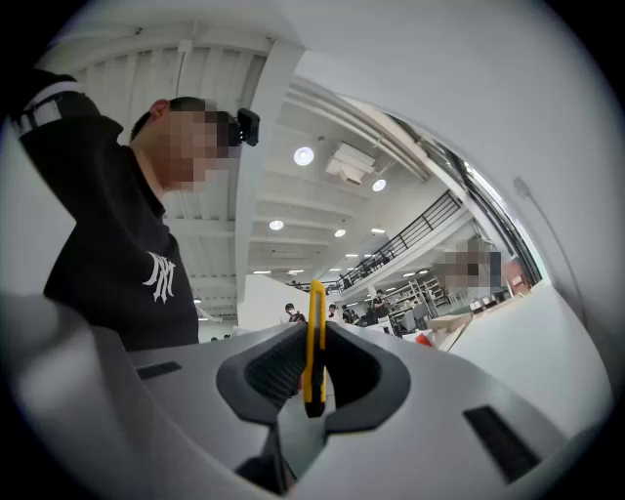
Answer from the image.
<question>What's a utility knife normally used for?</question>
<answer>It's normally used for cutting things like cardboard, tape and packaging.</answer>
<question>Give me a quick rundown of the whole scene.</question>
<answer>Fisheye view from a gripper over a pale work surface, with a yellow and black utility knife upright at the dark jaws. A person in a black top with a white logo stands on the left wearing a head-mounted device. Behind is a big white indoor space with ceiling lights, a railed upper level and more people in the distance.</answer>
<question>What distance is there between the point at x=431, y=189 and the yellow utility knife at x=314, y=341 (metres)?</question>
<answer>5.76 m</answer>
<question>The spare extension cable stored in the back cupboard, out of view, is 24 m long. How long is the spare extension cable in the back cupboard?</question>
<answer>It's 24 m long.</answer>
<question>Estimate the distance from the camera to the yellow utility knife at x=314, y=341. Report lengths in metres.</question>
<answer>0.10 m</answer>
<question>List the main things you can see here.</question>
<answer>Dark gripper jaws, a yellow and black utility knife, a pale work surface, a person in a black top with a head-mounted device, ceiling lights, a railed upper level, and people and shelving in the background.</answer>
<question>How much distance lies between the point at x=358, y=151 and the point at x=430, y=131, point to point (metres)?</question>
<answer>3.18 m</answer>
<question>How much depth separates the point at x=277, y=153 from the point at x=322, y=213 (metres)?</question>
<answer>1.90 m</answer>
